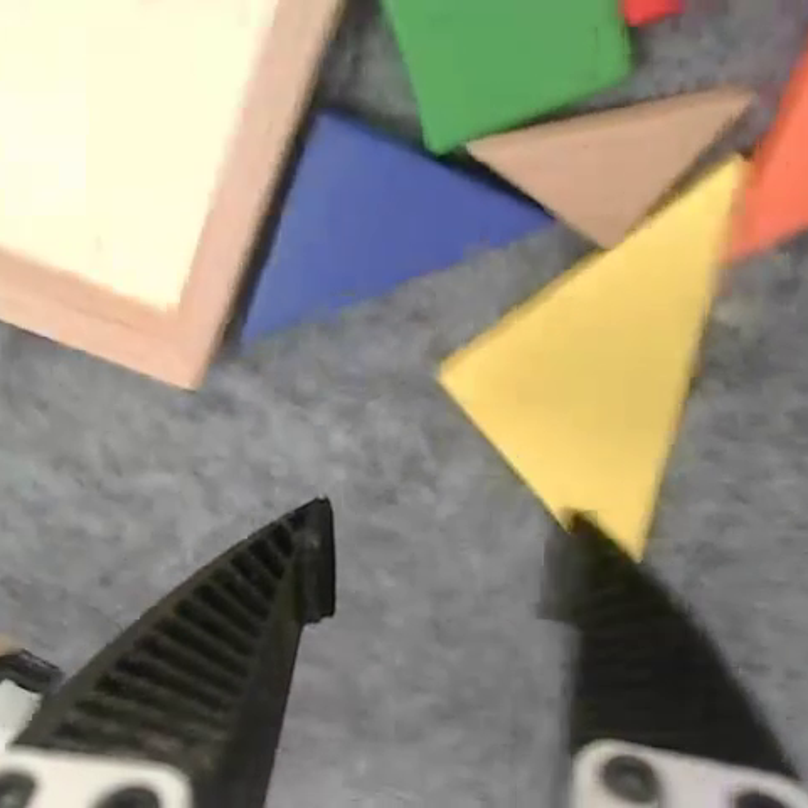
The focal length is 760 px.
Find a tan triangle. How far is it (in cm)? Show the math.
Position in the image: (608, 152)
Edge pixels: (607, 111), (632, 230)
Size in the image = sqrt((632 - 607)^2 + (230 - 111)^2) = 122 px
Physical size ≈ 2.2 cm
Depth = focal length * physical size / size in the image = 760 * 2.2 / 122 = 13.7 cm
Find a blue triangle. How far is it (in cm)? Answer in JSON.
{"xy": [366, 219], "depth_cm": 14.5}
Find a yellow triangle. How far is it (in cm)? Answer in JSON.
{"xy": [601, 379], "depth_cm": 16.0}
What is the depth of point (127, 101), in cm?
13.9
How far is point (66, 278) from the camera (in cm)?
15.4
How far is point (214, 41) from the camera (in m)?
0.132
